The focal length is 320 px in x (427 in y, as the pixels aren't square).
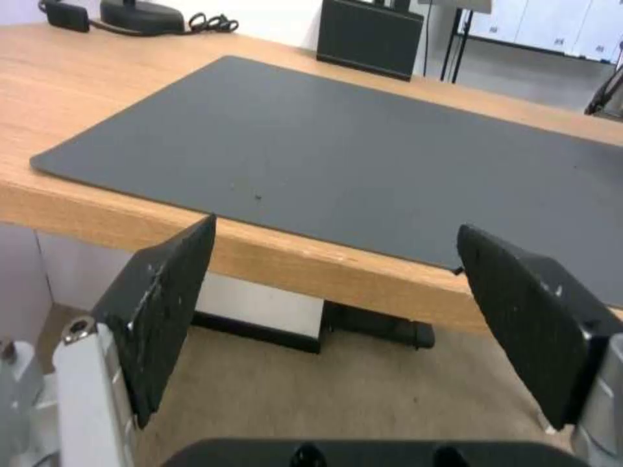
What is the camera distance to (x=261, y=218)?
20.7cm

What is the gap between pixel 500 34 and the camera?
2.439 m

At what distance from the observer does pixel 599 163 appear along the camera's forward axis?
1.382 ft

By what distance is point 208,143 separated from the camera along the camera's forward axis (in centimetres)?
26.9

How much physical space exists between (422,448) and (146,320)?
6.9 centimetres

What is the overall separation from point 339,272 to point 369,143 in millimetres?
170

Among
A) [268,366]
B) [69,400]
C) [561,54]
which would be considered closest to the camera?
[69,400]

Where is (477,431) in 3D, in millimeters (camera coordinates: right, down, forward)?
(555, 488, 1034)

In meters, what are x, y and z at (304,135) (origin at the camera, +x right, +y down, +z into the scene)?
(-0.006, -0.076, 0.319)

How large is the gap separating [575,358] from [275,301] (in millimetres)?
1059

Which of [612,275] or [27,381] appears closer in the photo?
[27,381]

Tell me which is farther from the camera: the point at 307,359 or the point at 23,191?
the point at 307,359

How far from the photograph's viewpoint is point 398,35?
628mm

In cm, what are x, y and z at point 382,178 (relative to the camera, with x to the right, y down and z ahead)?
(6.3, -3.8, 27.7)

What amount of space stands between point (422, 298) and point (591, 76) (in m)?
3.515

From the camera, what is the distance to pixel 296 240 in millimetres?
199

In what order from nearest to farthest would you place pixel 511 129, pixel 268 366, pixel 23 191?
1. pixel 23 191
2. pixel 511 129
3. pixel 268 366

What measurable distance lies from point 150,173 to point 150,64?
0.873ft

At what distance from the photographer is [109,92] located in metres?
0.317

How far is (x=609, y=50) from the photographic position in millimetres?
2450

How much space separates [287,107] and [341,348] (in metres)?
0.931

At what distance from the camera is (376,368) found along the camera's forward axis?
1144 mm

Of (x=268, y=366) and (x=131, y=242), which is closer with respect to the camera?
(x=131, y=242)
